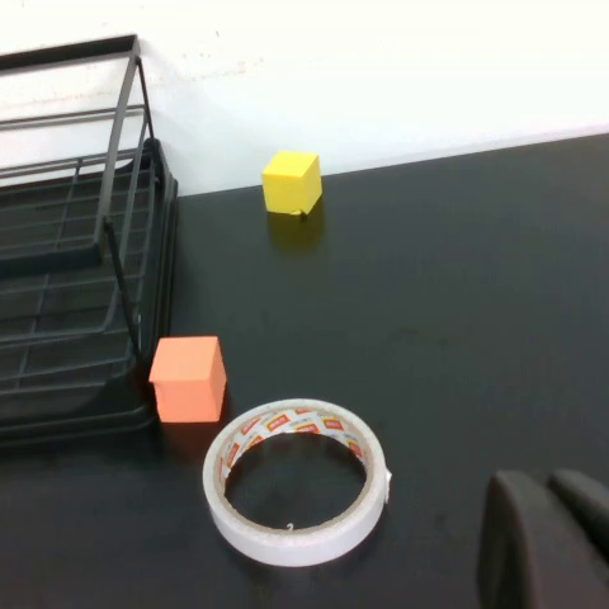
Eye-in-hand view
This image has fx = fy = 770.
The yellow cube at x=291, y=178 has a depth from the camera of 0.610 m.
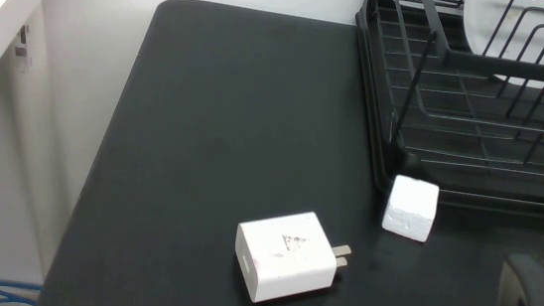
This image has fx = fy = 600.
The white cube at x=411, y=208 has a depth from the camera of 0.423 m.
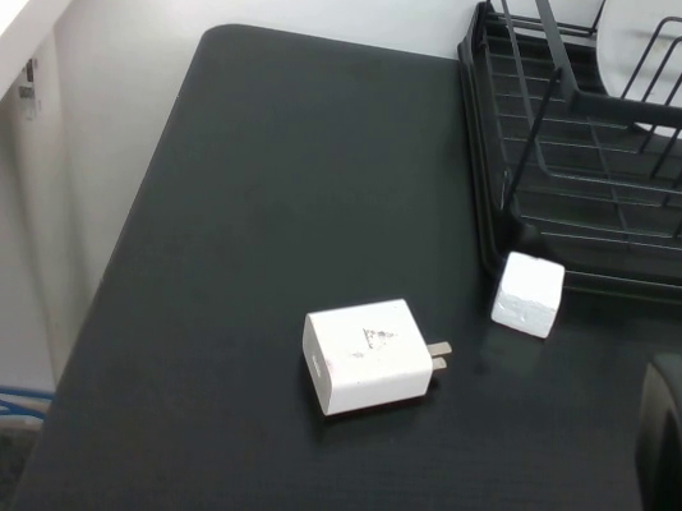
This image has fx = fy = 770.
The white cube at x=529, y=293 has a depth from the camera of 0.424 m.
